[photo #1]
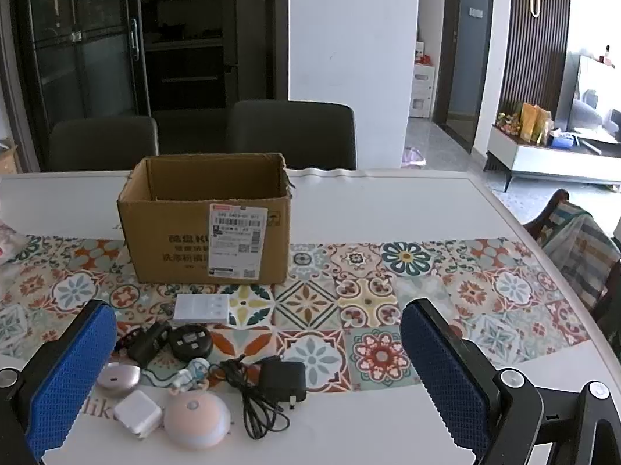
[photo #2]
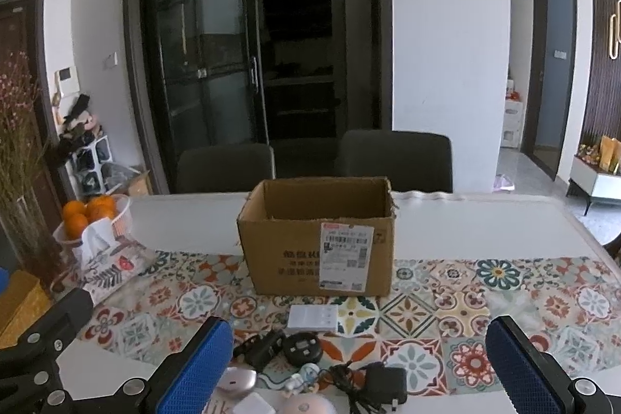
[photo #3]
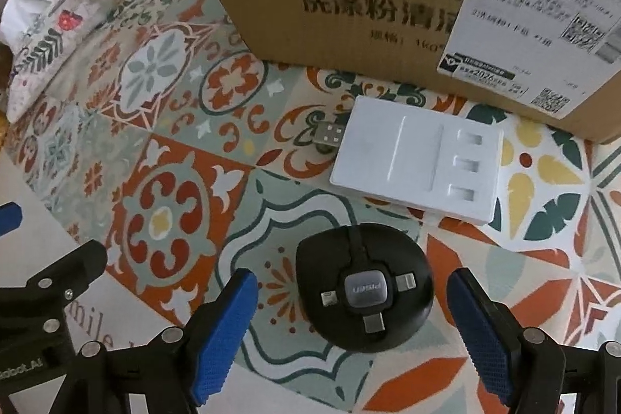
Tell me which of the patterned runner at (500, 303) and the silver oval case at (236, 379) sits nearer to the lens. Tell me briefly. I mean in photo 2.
the silver oval case

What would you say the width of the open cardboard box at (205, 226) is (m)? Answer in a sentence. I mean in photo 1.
It measures about 0.229 metres.

